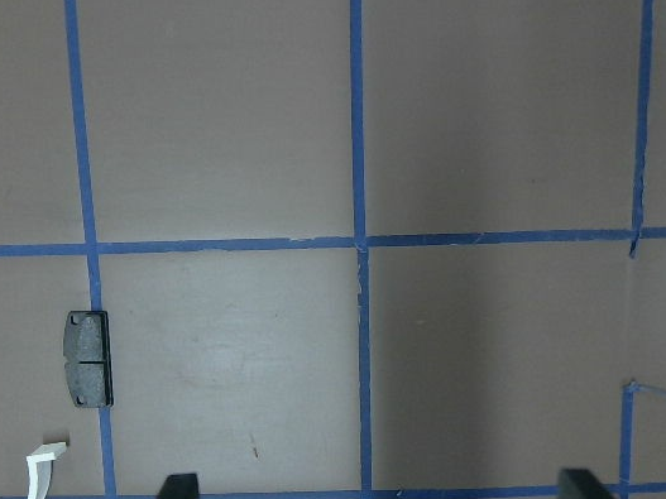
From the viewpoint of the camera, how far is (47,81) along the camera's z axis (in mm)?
509

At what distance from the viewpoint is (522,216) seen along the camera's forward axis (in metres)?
0.52

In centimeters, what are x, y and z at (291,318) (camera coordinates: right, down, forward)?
(-3.8, 6.3, 52.7)

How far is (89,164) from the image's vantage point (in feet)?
1.69

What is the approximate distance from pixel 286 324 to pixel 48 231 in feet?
0.74

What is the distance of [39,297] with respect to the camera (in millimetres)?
526

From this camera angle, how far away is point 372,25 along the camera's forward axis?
1.651ft

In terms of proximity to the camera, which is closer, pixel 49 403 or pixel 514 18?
pixel 514 18

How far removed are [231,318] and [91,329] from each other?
12.5 centimetres

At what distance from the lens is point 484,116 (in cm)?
51.0

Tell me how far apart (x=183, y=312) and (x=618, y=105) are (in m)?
0.42

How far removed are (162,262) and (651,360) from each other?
451mm

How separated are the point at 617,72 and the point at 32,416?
605 millimetres

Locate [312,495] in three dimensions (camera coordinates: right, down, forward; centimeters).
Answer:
(-1.9, 23.2, 54.3)

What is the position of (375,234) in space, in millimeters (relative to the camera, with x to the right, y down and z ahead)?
(38, -13, 520)

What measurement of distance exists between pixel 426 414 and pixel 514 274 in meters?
0.15

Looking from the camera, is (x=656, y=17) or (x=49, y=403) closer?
(x=656, y=17)

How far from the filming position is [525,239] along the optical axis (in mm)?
520

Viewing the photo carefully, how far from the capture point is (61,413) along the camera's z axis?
1.759 ft

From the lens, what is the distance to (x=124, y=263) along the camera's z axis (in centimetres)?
52.3
